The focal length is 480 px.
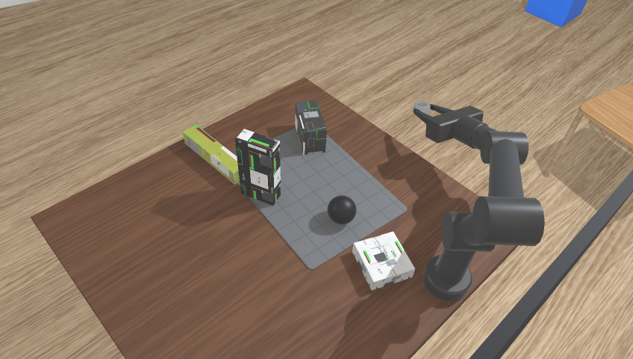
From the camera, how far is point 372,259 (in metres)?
1.009

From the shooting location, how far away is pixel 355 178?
1208mm

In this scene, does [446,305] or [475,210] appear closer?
[475,210]

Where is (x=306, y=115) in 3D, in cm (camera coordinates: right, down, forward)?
(-2.6, -16.5, 124.3)

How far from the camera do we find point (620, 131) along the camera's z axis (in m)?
2.110

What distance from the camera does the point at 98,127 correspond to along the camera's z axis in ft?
8.733

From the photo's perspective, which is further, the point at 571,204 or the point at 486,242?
the point at 571,204

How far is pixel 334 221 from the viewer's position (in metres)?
1.080

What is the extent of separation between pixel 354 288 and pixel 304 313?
0.392 ft

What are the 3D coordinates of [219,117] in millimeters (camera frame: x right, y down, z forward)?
(-560, -358, 2764)

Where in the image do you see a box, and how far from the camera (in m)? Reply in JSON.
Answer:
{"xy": [259, 166], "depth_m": 1.056}

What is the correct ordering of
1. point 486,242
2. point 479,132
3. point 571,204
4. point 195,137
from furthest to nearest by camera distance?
point 571,204, point 195,137, point 479,132, point 486,242

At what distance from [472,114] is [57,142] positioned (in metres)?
2.252

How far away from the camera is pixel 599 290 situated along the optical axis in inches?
82.32

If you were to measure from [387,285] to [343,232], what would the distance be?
157 mm

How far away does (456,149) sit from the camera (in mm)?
2659

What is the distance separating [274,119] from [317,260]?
0.481 metres

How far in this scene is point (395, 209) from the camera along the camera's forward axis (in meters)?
1.146
